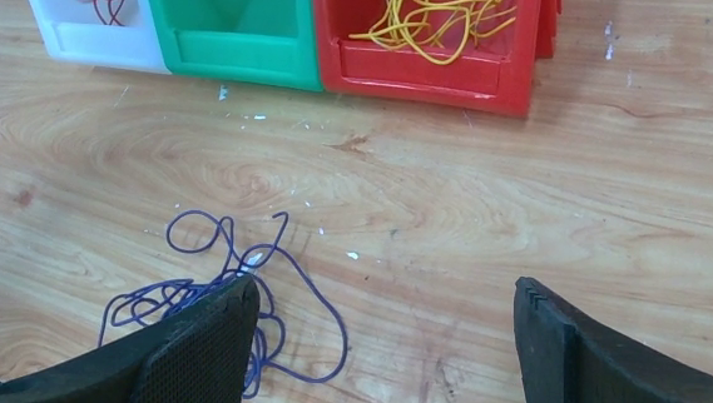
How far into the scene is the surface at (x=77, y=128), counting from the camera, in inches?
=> 17.1 in.
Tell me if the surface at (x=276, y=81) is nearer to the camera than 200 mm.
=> No.
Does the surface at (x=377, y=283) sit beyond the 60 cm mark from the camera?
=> No.
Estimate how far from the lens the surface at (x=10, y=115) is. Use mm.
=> 473 mm.
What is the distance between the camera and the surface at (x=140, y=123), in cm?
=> 40.9 cm.
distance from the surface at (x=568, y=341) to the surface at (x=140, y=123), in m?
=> 0.378 m.
